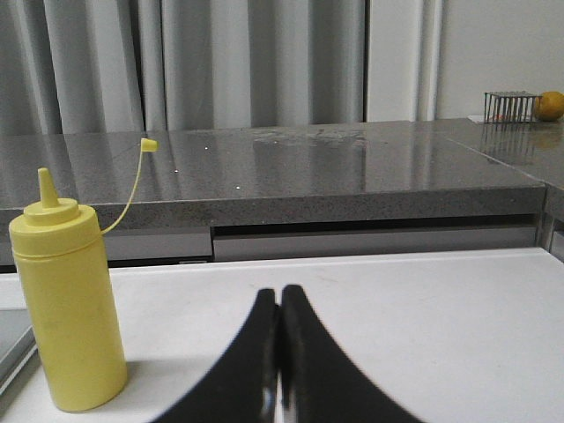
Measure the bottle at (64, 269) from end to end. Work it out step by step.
Actual size ≈ 20.0 cm
Opposite edges: (38, 170), (100, 405)
Apparent size = √((100 − 38)² + (405 − 170)²) = 243 px
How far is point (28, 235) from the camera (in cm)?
31.2
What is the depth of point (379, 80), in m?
1.15
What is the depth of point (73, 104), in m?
1.15
